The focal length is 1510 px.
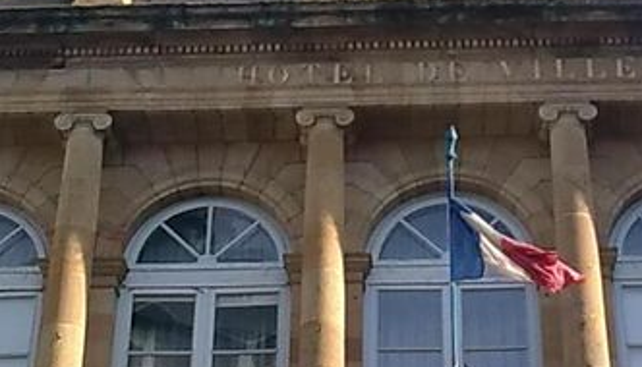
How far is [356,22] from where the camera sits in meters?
16.6

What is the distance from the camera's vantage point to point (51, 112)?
1653cm

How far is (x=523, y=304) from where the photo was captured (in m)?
15.5

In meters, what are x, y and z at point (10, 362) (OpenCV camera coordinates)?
(-3.13, 1.81, 15.51)

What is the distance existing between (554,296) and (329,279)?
7.46 ft

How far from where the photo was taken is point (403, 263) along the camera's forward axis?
1585 cm

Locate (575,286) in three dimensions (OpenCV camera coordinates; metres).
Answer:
(2.49, 1.01, 14.64)

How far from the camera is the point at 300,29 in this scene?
16.7 m

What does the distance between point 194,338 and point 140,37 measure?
11.6ft

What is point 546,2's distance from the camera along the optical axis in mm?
16347

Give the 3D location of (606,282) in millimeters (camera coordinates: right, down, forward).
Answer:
(2929, 1022, 15302)

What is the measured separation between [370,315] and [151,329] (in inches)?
88.7

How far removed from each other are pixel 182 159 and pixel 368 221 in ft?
7.37

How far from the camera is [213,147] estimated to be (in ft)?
55.0

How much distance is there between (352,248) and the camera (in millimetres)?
15692

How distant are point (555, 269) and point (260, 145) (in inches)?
161

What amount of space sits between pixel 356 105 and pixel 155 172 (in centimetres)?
232

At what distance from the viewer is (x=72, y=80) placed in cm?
1674
